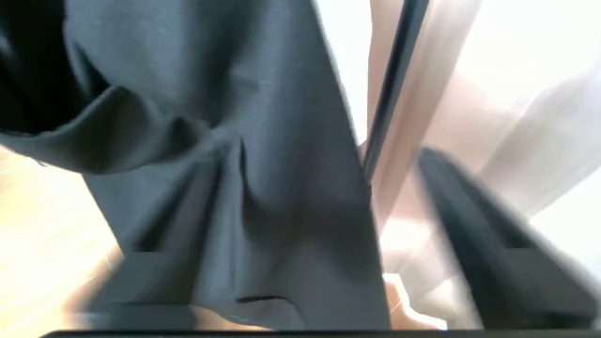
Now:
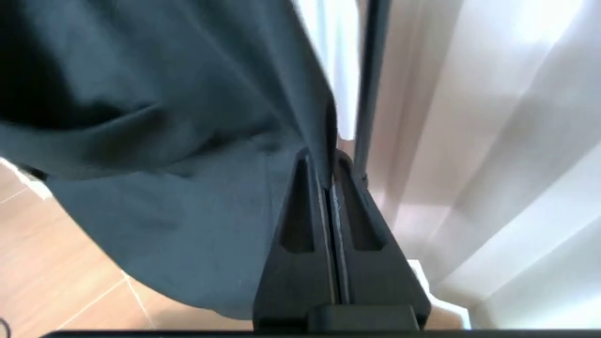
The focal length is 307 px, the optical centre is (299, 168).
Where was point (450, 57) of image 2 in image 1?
[452, 81]
